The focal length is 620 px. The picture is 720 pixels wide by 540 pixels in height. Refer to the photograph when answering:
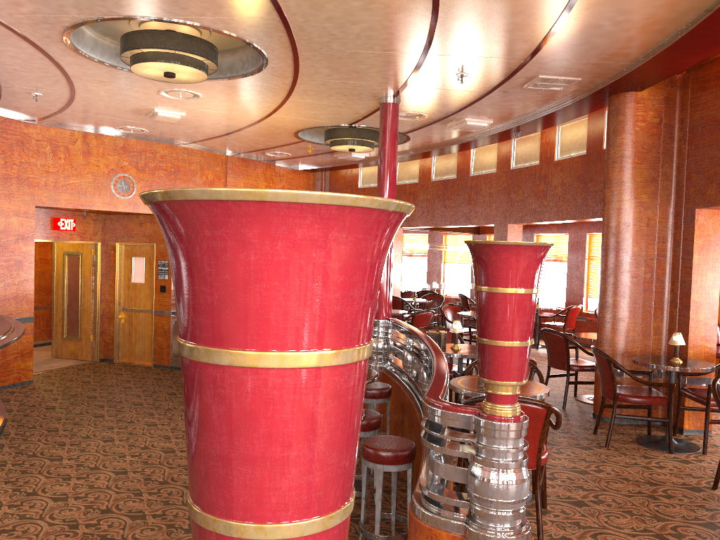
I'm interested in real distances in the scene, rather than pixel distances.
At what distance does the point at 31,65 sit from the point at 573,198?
6.12m

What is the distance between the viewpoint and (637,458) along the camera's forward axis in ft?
16.3

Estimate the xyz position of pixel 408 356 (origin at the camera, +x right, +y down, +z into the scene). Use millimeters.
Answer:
(452, 728, 5856)

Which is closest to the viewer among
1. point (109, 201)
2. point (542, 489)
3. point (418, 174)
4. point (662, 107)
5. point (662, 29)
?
point (542, 489)

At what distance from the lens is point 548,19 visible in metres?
4.29

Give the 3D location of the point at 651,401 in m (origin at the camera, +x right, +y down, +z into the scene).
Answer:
(2.39, 1.01, 5.12)

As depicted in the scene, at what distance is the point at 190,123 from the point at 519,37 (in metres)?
5.02

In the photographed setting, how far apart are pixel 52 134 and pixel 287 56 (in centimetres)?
493

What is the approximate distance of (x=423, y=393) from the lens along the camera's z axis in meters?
4.96

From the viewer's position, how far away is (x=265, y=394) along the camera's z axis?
2.58 feet

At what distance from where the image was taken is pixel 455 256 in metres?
13.1

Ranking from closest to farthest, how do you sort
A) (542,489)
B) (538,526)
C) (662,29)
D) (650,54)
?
(538,526)
(542,489)
(662,29)
(650,54)

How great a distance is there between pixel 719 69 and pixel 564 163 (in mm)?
2695

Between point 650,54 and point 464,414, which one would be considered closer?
point 464,414

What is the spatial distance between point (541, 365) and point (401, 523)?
5.22 metres

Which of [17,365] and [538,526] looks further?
[17,365]

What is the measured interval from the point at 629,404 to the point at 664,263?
139 cm

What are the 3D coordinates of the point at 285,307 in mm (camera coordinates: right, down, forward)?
(-93, 36, 772)

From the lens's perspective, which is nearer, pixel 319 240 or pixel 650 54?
pixel 319 240

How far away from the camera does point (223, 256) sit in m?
0.76

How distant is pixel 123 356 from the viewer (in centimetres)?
1040

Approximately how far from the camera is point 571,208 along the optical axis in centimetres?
777

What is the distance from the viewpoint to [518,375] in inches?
105
